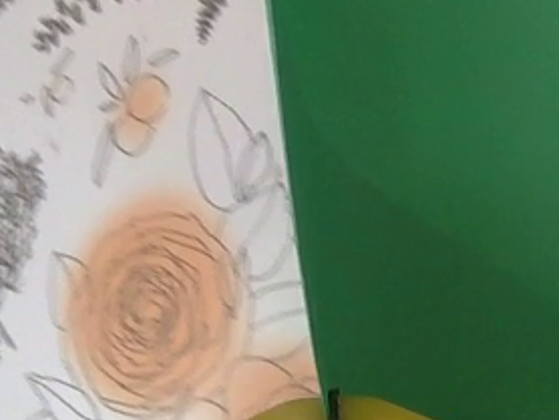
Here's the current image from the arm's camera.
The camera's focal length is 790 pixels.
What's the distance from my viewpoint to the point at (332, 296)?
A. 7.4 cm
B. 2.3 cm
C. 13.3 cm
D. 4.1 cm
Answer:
C
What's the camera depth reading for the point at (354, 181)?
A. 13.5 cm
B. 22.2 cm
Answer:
A
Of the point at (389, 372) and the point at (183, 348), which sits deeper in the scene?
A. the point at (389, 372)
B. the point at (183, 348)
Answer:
B
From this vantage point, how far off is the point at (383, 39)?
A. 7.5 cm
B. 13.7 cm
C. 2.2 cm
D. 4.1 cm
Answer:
B
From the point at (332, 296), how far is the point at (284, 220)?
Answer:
1.9 cm
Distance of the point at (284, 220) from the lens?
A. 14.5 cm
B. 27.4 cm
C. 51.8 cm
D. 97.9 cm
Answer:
A
